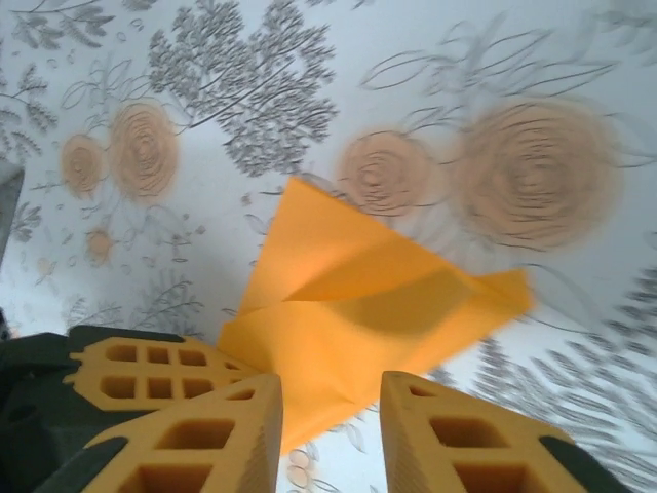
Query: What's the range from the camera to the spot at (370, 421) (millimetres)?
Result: Maybe 140 mm.
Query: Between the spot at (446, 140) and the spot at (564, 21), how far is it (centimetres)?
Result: It comes to 3.9 cm.
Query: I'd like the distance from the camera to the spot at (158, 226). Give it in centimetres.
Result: The spot at (158, 226) sits about 17.1 cm away.
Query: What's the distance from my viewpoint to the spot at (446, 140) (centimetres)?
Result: That's 11.6 cm.
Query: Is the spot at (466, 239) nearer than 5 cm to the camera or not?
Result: nope
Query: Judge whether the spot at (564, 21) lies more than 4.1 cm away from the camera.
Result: yep
